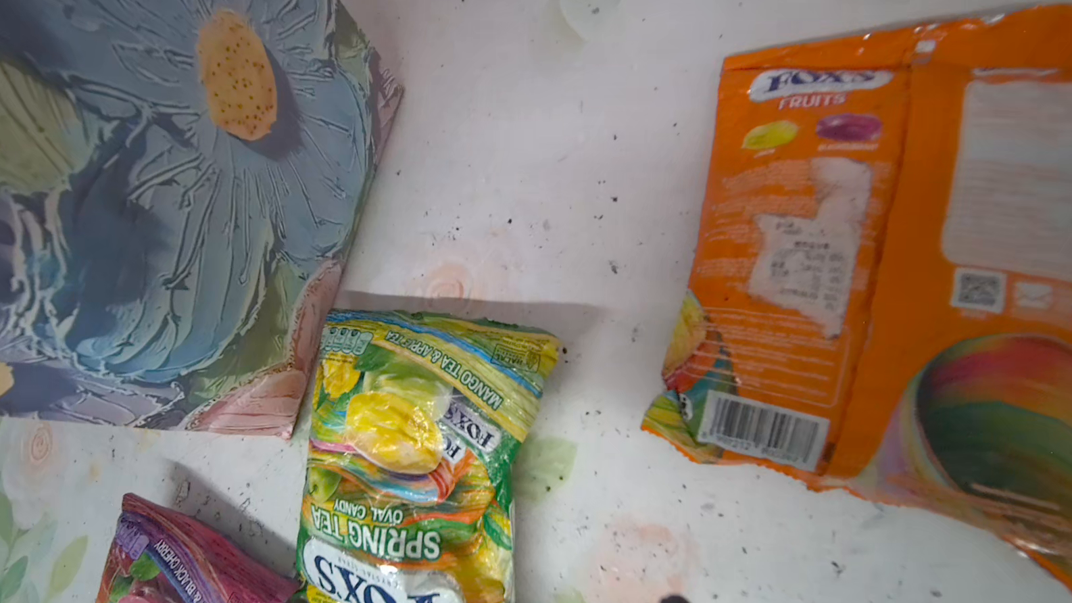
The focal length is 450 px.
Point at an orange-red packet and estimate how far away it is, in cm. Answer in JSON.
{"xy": [908, 338], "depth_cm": 13.5}
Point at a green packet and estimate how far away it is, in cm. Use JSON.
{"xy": [430, 386], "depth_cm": 19.5}
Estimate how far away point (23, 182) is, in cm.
11.4
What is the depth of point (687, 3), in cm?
20.8
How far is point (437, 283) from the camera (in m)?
0.240
